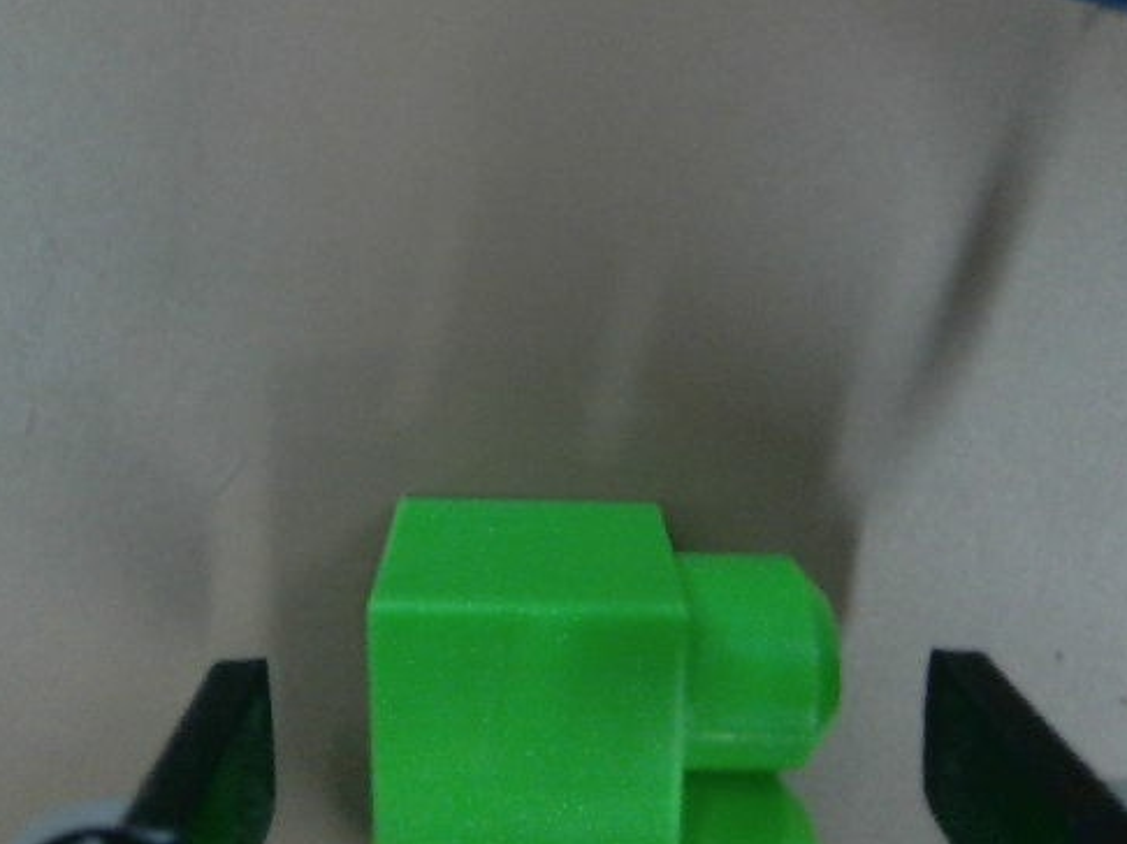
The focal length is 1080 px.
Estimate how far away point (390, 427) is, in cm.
15.4
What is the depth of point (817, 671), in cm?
13.2
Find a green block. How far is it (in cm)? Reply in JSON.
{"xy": [566, 664], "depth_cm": 12.6}
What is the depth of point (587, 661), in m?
0.125
